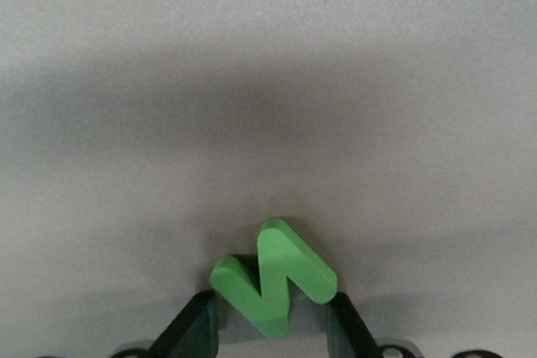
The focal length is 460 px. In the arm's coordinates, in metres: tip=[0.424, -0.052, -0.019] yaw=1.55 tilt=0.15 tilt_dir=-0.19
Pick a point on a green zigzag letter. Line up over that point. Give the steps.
Green zigzag letter: at (273, 280)
Where the gripper would land: (271, 312)
Error right in the picture ≈ 0.003 m
Error up in the picture ≈ 0.023 m
Picture right, in the arm's axes = (cos(yaw), sin(yaw)) = (cos(1.55), sin(1.55)) = (0.021, 1.000)
Picture up, in the arm's axes = (-sin(yaw), cos(yaw)) = (-1.000, 0.021)
Move = error right × picture right + error up × picture up = 0.003 × (0.021, 1.000) + 0.023 × (-1.000, 0.021) = (-0.023, 0.003) m
New position = tip + move = (0.424, -0.052) + (-0.023, 0.003) = (0.401, -0.049) m
Distance to move = √((-0.023)² + 0.003²) = 0.023 m
Lined up already (within 0.02 m)? 0.023 ≥ 0.02, so no
